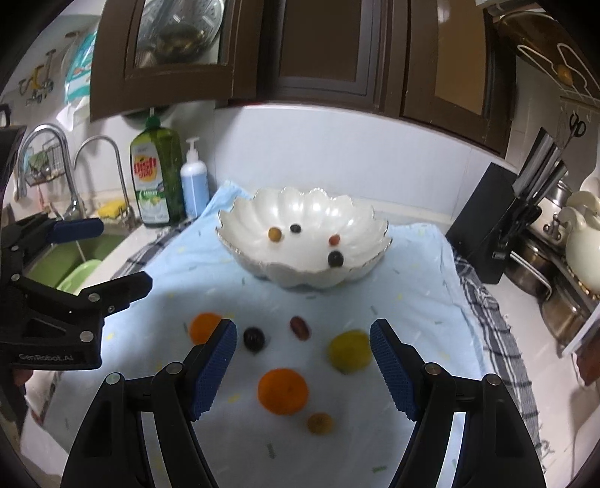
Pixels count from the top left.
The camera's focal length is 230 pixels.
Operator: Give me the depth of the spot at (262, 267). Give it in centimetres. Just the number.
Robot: 27.9
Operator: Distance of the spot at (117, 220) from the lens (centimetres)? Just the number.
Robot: 49.4
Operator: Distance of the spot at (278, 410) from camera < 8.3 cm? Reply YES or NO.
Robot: NO
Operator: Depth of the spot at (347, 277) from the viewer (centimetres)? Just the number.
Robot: 29.9
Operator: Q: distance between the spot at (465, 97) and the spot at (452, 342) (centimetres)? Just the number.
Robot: 58.2
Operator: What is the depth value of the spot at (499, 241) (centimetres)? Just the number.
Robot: 32.8
